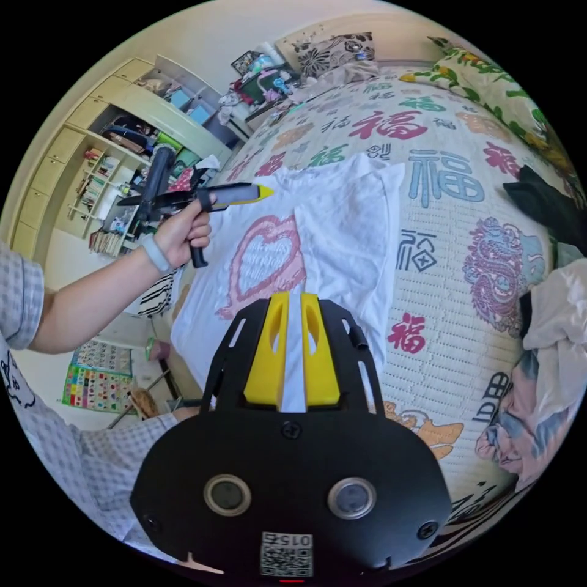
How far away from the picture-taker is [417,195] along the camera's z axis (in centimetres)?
18.3

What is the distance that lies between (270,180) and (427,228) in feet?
1.301

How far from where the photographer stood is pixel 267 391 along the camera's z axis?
6.1 centimetres

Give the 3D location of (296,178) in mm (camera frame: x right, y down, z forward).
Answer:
(1, -268, 331)

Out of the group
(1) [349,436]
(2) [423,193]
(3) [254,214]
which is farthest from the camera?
(3) [254,214]

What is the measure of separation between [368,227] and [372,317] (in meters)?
0.125

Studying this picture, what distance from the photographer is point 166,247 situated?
191 mm

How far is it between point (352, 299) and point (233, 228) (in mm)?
375

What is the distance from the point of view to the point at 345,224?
0.779 feet

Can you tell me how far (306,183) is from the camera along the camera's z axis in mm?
306

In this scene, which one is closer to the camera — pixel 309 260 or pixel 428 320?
pixel 428 320

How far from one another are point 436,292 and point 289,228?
0.826ft

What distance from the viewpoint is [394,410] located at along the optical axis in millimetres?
150

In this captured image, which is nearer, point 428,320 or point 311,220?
point 428,320

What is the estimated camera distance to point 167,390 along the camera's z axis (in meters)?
1.186

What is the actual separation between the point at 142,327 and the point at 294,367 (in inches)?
104.02

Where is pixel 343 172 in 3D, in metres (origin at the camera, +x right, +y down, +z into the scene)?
(0.088, -0.233, 0.263)

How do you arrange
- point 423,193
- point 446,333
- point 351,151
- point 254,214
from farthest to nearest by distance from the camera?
point 254,214 → point 351,151 → point 423,193 → point 446,333

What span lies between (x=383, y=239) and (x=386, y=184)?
104mm

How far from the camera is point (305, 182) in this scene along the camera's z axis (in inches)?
12.17

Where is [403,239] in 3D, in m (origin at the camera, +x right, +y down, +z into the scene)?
(0.137, -0.074, 0.187)

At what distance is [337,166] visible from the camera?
0.276m
